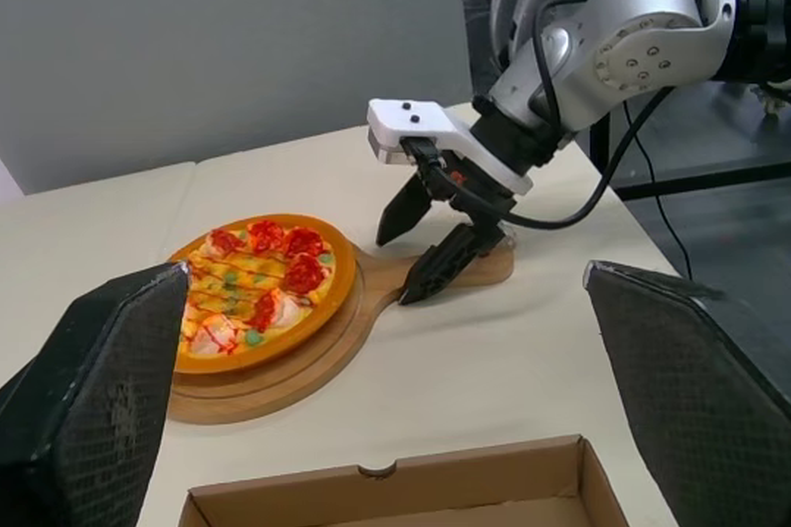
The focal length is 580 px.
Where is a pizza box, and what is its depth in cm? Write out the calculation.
Pixel: (530, 507)
Edge pixels: (185, 506), (618, 506)
Apparent size = 618 - 185 = 433 px
Real size ≈ 19.8 cm
Depth = focal length · real size / apparent size = 580 · 19.8 / 433 = 26.5 cm
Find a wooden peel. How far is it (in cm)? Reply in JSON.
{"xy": [204, 400], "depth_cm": 36.9}
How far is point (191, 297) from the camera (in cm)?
42.5
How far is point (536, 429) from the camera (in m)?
0.311
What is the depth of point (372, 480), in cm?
27.1
